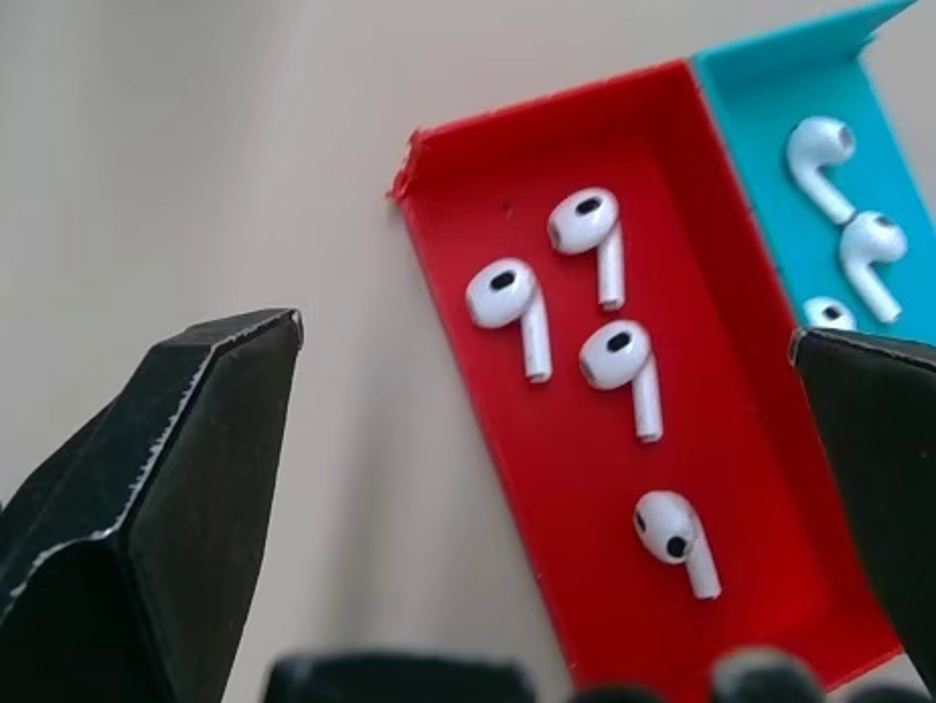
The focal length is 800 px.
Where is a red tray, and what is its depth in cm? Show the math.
Pixel: (483, 183)
Edge pixels: (536, 102), (738, 645)
Span in pixels = sqrt((738 - 536)**2 + (645 - 102)**2) = 579 px
True span ~ 14.2 cm
Depth = focal length * true span / span in pixels = 800 * 14.2 / 579 = 19.6 cm
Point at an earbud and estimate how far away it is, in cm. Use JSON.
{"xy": [505, 294], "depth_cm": 19.2}
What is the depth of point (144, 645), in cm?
6.1
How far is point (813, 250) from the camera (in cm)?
22.2
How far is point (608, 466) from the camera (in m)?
0.201
